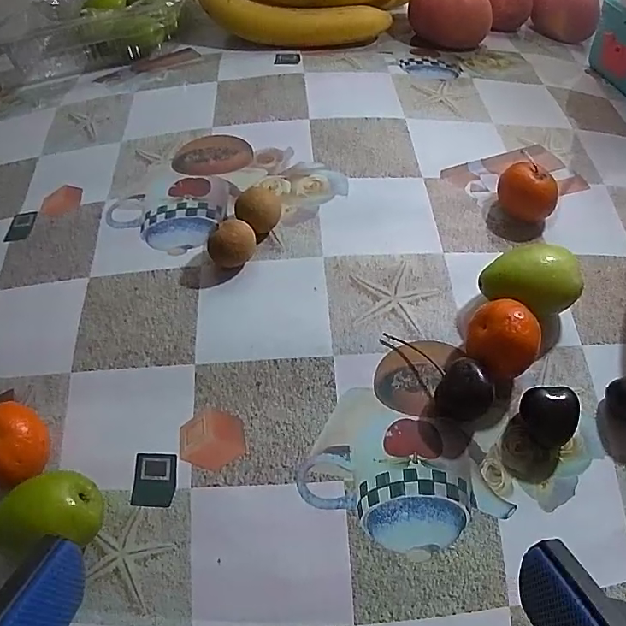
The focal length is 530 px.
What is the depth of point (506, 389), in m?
0.243
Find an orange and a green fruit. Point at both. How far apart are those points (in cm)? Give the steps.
Orange: pixel (504, 329), depth ~ 22.0 cm
Green fruit: pixel (537, 275), depth ~ 23.2 cm
Gap across the image ~ 3.7 cm
Depth gap = 23.2 - 22.0 = 1.2 cm
Total distance = sqrt(gap across the image**2 + depth gap**2) = sqrt(3.7**2 + 1.2**2) = 3.9 cm
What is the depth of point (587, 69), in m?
0.377
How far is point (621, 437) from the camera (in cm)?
22.8
